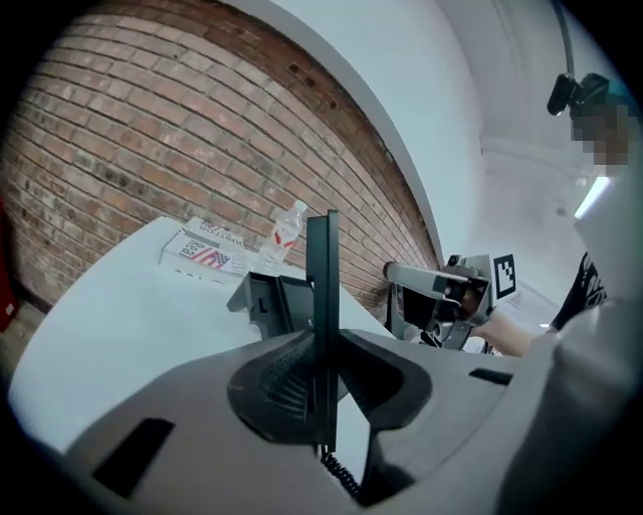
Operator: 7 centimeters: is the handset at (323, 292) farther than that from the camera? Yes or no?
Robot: yes
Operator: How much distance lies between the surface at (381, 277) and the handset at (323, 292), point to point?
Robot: 106.7 centimeters
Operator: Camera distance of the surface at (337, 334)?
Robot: 9.9 centimeters
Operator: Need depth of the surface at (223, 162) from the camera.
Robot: 35.6 centimeters
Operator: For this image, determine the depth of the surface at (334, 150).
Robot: 51.0 centimeters
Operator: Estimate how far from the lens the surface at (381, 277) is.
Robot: 107.1 centimeters
